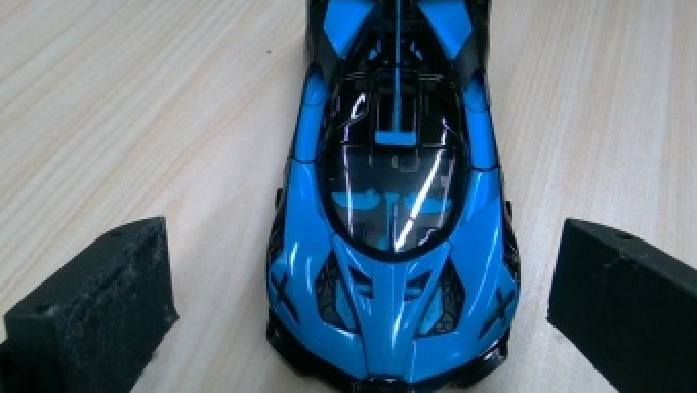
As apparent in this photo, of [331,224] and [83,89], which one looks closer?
[331,224]

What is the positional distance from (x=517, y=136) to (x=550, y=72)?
0.126ft

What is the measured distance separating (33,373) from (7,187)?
0.138m

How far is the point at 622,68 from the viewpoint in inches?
7.42

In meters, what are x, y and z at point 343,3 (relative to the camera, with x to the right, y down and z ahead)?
(-0.002, -0.071, 0.165)

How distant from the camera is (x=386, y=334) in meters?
0.112

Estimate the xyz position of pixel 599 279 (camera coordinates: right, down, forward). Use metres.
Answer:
(0.046, 0.015, 0.084)

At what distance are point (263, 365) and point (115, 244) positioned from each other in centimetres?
6.6

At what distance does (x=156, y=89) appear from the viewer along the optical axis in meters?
0.187

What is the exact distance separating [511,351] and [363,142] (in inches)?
2.91

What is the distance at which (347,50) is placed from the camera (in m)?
0.154

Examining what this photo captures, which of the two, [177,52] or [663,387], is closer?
[663,387]

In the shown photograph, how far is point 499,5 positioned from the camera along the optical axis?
0.695ft

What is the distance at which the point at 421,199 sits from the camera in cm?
12.7

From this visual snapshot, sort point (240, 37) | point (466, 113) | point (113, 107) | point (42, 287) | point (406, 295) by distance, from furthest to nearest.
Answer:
point (240, 37)
point (113, 107)
point (466, 113)
point (406, 295)
point (42, 287)

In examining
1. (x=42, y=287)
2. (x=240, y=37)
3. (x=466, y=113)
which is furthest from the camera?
(x=240, y=37)

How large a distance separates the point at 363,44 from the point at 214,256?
0.088m

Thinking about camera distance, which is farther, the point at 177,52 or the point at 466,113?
the point at 177,52

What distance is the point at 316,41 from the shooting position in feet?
0.522

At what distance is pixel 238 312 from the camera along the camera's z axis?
135 mm

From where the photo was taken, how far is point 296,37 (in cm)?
20.3

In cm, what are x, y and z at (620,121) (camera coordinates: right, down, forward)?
(10.2, -2.8, 17.3)

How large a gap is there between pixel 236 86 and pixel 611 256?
0.500 ft
